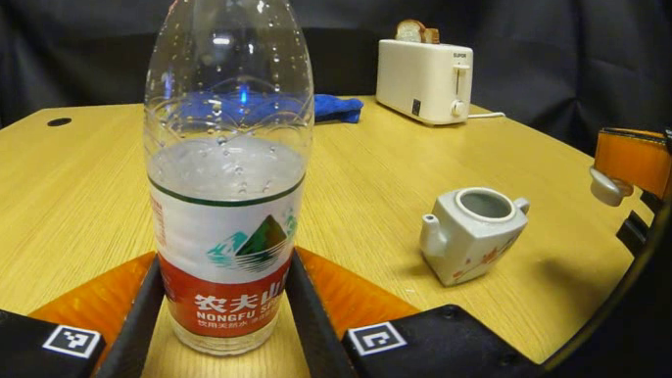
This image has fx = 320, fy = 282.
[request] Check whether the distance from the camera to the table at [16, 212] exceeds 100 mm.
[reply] Yes.
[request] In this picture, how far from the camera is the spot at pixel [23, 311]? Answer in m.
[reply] 0.112 m.
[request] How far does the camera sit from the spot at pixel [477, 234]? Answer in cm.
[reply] 19.1 cm.
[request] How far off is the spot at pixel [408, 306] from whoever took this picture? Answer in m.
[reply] 0.114 m.
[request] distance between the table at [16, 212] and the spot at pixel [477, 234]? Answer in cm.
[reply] 39.3 cm.
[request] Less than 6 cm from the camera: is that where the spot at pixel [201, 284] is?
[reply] No.
